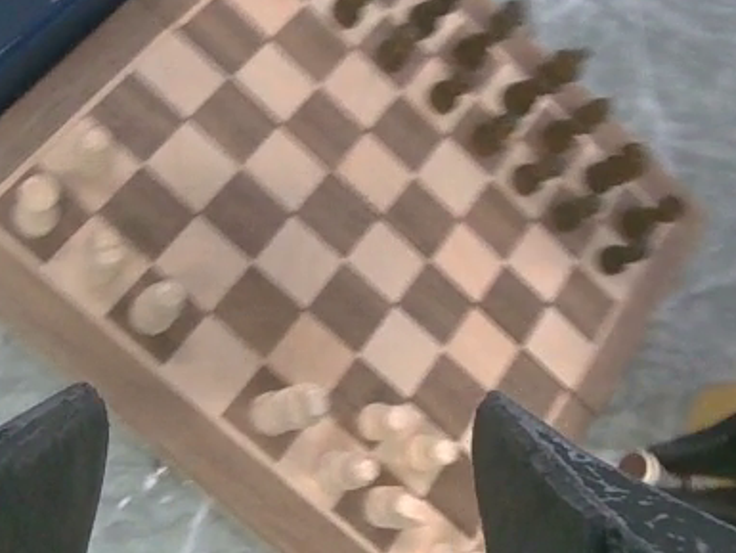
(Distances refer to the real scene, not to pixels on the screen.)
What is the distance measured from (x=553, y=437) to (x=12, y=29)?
1.078 ft

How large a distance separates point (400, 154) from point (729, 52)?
0.277m

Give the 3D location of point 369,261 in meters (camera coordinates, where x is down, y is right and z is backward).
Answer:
(-0.007, 0.000, -0.376)

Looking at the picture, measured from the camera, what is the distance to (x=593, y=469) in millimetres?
105

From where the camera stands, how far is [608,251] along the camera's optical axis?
16.71 inches

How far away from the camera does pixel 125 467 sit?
33.6 centimetres

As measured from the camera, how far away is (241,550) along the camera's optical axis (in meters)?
0.348

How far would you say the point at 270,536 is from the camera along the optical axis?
33.0cm

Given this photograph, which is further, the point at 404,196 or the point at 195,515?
the point at 404,196

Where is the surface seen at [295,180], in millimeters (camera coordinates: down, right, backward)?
(-43, -33, -370)

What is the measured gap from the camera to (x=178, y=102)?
0.356 meters

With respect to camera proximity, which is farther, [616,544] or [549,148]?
[549,148]

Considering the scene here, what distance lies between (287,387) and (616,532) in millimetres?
244

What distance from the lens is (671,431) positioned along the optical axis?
0.455m

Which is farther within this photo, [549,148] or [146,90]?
[549,148]

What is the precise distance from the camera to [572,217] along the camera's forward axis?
1.370 feet

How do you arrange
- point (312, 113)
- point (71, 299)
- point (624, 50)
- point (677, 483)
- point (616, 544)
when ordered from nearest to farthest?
point (616, 544), point (71, 299), point (677, 483), point (312, 113), point (624, 50)

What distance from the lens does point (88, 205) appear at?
1.082 ft

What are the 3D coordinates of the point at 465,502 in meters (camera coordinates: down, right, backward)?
(0.100, 0.043, -0.367)

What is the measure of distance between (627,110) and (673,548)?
454 millimetres

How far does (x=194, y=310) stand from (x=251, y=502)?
0.081m

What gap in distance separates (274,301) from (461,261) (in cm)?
9.6

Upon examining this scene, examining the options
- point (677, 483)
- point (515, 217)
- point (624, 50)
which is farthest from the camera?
point (624, 50)
